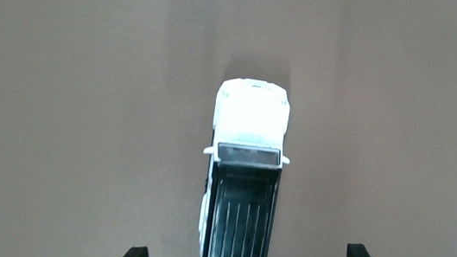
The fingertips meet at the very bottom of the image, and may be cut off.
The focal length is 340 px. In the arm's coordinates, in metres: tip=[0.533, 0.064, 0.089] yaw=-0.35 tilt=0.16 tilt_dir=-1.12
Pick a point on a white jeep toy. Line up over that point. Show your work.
White jeep toy: pixel (244, 176)
Spot straight below the gripper: (245, 208)
Error right in the picture ≈ 0.000 m
Error up in the picture ≈ 0.021 m
Picture right, in the arm's axes = (cos(yaw), sin(yaw)) = (cos(-0.35), sin(-0.35)) = (0.939, -0.343)
Picture up, in the arm's axes = (-sin(yaw), cos(yaw)) = (0.343, 0.939)
Move = error right * picture right + error up * picture up = 0.000 * (0.939, -0.343) + 0.021 * (0.343, 0.939) = (0.007, 0.020) m
New position = tip + move = (0.533, 0.064) + (0.007, 0.020) = (0.540, 0.084) m
Length of the move = sqrt(0.007^2 + 0.020^2) = 0.021 m
Lined up before the move (within 0.02 m)? 0.021 >= 0.02, so no
